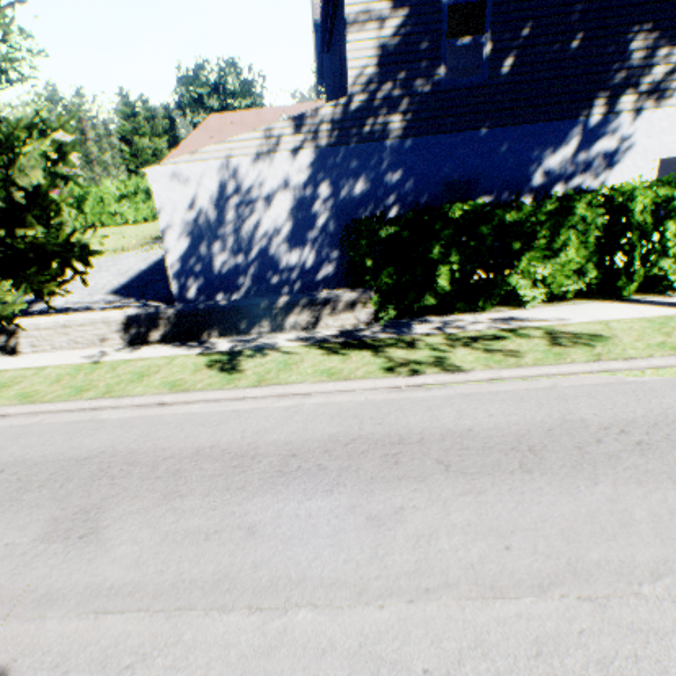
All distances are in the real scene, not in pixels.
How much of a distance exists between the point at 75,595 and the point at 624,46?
15.0m

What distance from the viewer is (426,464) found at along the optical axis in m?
6.15

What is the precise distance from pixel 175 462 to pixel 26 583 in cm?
230

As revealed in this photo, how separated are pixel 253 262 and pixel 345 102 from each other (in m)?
4.28

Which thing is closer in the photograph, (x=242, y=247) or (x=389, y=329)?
(x=389, y=329)

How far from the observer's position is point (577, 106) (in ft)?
44.3

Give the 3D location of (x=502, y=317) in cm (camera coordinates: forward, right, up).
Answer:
(1099, 320, 33)

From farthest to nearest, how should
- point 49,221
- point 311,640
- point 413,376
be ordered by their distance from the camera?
point 49,221
point 413,376
point 311,640

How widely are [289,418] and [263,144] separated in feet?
27.1

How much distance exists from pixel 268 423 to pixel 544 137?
33.8 feet

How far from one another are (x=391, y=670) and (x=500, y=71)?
514 inches

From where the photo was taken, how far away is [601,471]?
5876 millimetres

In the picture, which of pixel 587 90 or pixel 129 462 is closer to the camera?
pixel 129 462

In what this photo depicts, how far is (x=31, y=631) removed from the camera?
3.91 m

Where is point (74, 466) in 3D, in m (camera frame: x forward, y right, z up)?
(6.49, -3.54, -1.70)

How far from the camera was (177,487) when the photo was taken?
5899 mm

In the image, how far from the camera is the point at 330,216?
13.9m

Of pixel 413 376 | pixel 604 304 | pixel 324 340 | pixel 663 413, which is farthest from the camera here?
pixel 604 304

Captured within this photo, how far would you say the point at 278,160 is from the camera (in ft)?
44.0

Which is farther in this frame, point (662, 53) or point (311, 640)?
point (662, 53)

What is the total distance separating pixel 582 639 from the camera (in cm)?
380

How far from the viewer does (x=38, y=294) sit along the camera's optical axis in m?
12.6

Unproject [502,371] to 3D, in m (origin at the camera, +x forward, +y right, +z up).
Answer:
(8.39, 2.48, -0.57)
